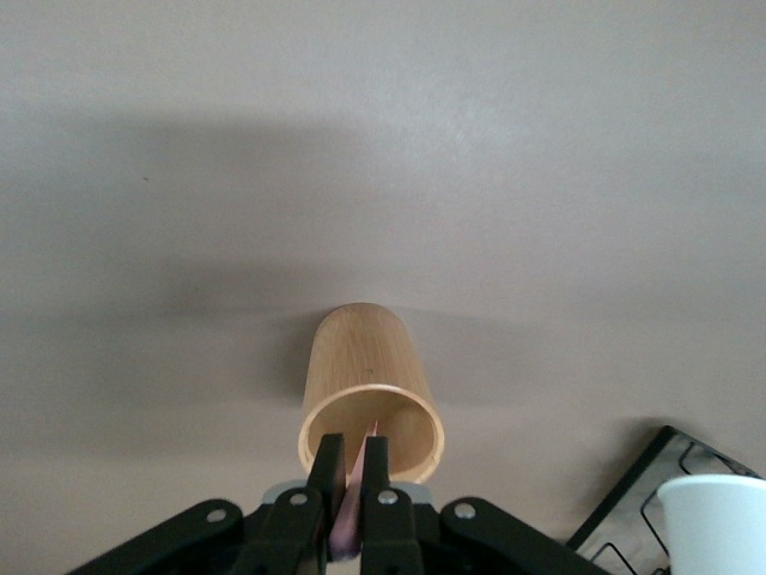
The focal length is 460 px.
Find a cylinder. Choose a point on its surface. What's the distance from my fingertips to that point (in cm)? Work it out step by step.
Where the fingertips would meet: pixel (355, 458), depth ≈ 16.4 cm
Cylinder: pixel (365, 377), depth ≈ 25.7 cm
Ahead = object depth - fingertip depth = 25.7 - 16.4 = 9.3 cm
Right of the fingertips ≈ 0.0 cm
Down from the fingertips ≈ -1.1 cm
Total distance = sqrt(ahead^2 + right^2 + down^2) = sqrt(9.3^2 + 0.0^2 + (-1.1)^2) = 9.4 cm
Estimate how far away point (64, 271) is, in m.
0.335
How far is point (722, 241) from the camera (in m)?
0.370
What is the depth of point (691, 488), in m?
0.343
